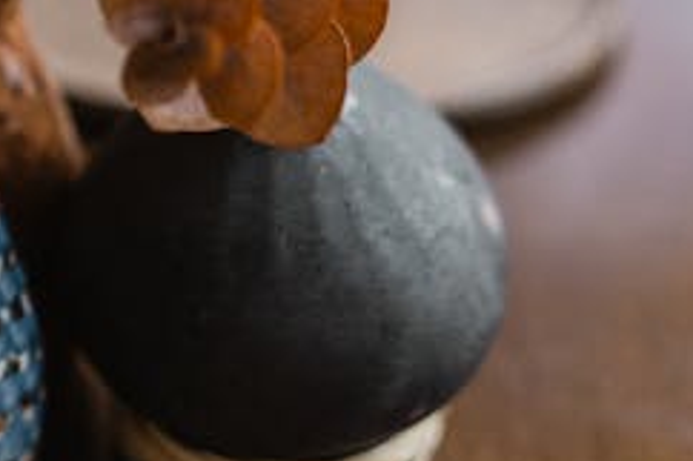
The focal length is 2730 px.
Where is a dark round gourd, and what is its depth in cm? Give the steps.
Pixel: (284, 279)
Edges: (55, 302), (502, 256)
Apparent span = √((502 - 55)² + (302 - 256)²) = 449 px
Actual span ≈ 10.5 cm
Distance = focal length · actual span / apparent span = 2730 · 10.5 / 449 = 63.8 cm
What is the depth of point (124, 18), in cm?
62.2
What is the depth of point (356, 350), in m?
0.638
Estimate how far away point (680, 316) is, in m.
0.768
